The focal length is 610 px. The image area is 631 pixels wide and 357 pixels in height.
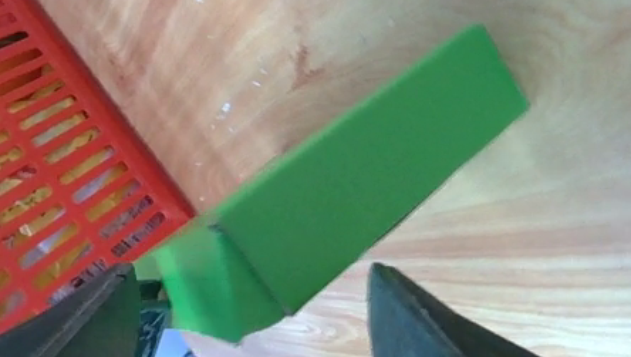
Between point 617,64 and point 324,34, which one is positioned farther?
point 324,34

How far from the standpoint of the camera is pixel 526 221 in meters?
0.174

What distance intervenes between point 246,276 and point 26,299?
0.273 meters

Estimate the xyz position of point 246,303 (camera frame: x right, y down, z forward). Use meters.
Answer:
(-0.013, 0.024, 0.116)

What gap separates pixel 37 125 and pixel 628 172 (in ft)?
1.106

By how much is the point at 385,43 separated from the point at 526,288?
8.5 centimetres

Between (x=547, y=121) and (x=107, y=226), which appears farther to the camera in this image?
(x=107, y=226)

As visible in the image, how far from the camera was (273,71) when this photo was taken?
0.230 meters

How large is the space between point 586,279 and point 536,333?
3.7 cm

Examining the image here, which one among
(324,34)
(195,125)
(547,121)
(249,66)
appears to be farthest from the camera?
(195,125)

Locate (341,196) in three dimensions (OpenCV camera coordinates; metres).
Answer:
(0.005, 0.004, 0.125)

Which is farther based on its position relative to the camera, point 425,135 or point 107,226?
point 107,226

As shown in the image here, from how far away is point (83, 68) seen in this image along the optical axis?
1.318 ft

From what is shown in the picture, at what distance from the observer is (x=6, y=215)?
1.156ft

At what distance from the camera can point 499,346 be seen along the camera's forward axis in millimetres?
95

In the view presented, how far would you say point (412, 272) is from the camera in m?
0.236

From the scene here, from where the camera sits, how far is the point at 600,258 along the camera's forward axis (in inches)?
6.37

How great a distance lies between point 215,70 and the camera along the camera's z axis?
10.45 inches

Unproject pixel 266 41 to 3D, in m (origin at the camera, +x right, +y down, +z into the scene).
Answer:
(-0.018, -0.049, 0.223)

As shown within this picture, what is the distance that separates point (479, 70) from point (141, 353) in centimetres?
12.3

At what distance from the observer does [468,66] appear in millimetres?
145

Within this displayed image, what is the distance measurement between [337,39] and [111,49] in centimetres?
20.6

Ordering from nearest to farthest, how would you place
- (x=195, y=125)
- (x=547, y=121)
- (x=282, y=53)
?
1. (x=547, y=121)
2. (x=282, y=53)
3. (x=195, y=125)
